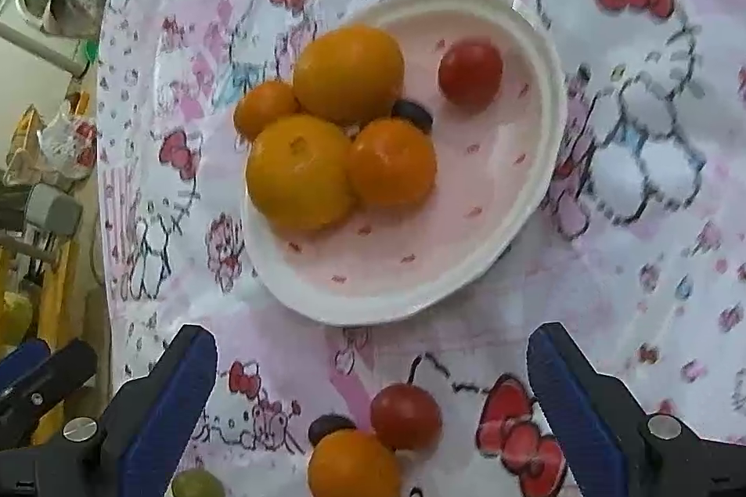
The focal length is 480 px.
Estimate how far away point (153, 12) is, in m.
0.47
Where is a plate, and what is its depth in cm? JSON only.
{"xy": [380, 268], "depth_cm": 24.1}
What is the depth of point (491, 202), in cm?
21.8
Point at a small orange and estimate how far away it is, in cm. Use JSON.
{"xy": [392, 165], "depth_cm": 22.5}
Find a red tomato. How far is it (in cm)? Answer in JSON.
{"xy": [470, 70], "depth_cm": 22.8}
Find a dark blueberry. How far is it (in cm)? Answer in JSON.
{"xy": [327, 423], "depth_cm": 21.9}
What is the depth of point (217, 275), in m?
0.31
